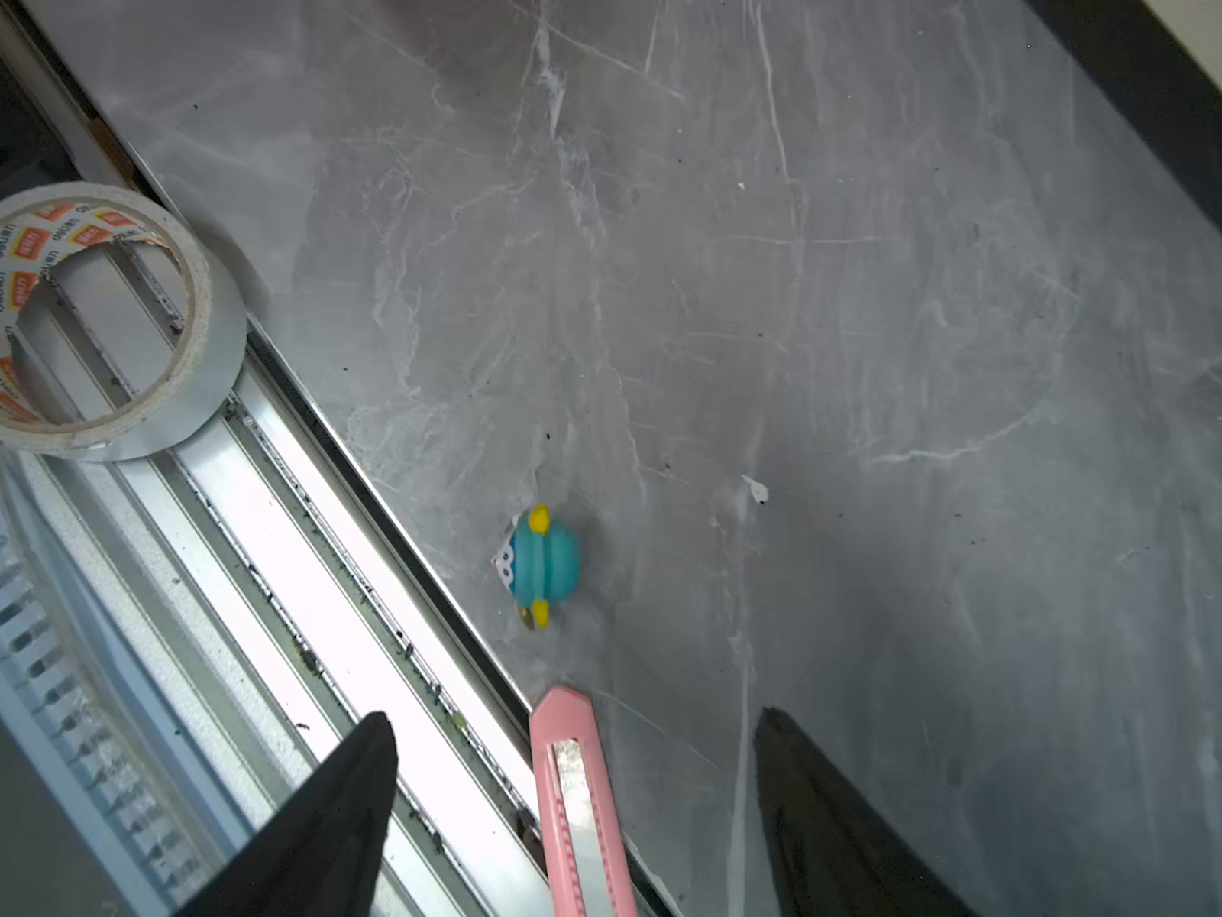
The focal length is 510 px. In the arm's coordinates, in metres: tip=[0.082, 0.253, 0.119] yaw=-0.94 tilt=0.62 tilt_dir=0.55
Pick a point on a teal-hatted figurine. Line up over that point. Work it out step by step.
Teal-hatted figurine: pixel (542, 567)
Where the gripper would land: (561, 632)
Gap right in the picture: about -0.008 m
Gap up in the picture: about 0.025 m
Picture right, in the arm's axes = (cos(yaw), sin(yaw)) = (cos(-0.94), sin(-0.94)) = (0.590, -0.808)
Picture up, in the arm's axes = (-sin(yaw), cos(yaw)) = (0.808, 0.590)
Move = gap right * picture right + gap up * picture up = -0.008 * (0.590, -0.808) + 0.025 * (0.808, 0.590) = (0.015, 0.021) m
Goal = tip + move = (0.082, 0.253) + (0.015, 0.021) = (0.097, 0.274) m
Distance to move = sqrt(0.015^2 + 0.021^2) = 0.026 m
Lined up already (within 0.02 m)? 0.026 >= 0.02, so no
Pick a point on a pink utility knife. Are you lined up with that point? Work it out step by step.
Pink utility knife: pixel (574, 801)
Where the gripper would land: (561, 632)
Gap right in the picture: about 0.006 m
Gap up in the picture: about -0.056 m
Picture right, in the arm's axes = (cos(yaw), sin(yaw)) = (cos(-0.94), sin(-0.94)) = (0.590, -0.808)
Picture up, in the arm's axes = (-sin(yaw), cos(yaw)) = (0.808, 0.590)
Move = gap right * picture right + gap up * picture up = 0.006 * (0.590, -0.808) + (-0.056) * (0.808, 0.590) = (-0.042, -0.038) m
Goal = tip + move = (0.082, 0.253) + (-0.042, -0.038) = (0.040, 0.215) m
Distance to move = sqrt((-0.042)^2 + (-0.038)^2) = 0.057 m
Lined up (within 0.02 m)? 0.057 >= 0.02, so no
